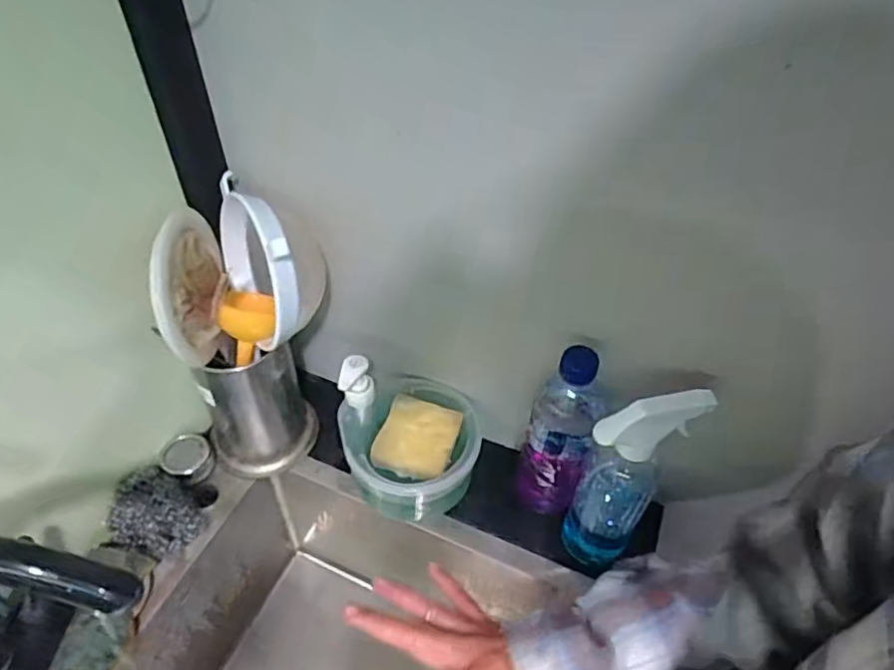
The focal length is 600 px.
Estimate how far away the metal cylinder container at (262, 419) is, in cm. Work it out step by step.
Opposite edges: (231, 367), (264, 477)
True size ≈ 12.6 cm
Size in the image = √((264 - 231)² + (477 - 367)²) = 115 px
Distance = focal length · true size / size in the image = 600 · 12.6 / 115 = 65.7 cm
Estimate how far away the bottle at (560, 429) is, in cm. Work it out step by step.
Opposite edges: (591, 347), (531, 509)
True size ≈ 17.0 cm
Size in the image = √((591 - 531)² + (509 - 347)²) = 173 px
Distance = focal length · true size / size in the image = 600 · 17.0 / 173 = 59.0 cm
